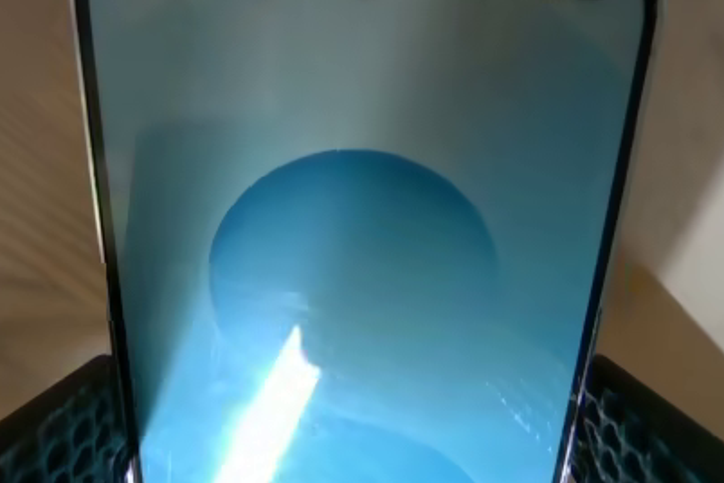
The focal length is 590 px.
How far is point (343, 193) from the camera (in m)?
0.080
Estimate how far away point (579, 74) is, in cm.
7.3
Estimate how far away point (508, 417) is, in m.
0.090
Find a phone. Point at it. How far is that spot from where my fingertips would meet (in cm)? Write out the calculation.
Where the fingertips would meet: pixel (335, 392), depth ≈ 9.5 cm
Phone: pixel (362, 91), depth ≈ 7.5 cm
Ahead = object depth - fingertip depth = 7.5 - 9.5 = -2.0 cm
Right of the fingertips ≈ 0.4 cm
Down from the fingertips ≈ -4.6 cm
Distance = sqrt(ahead^2 + right^2 + down^2) = sqrt((-2.0)^2 + 0.4^2 + (-4.6)^2) = 5.0 cm
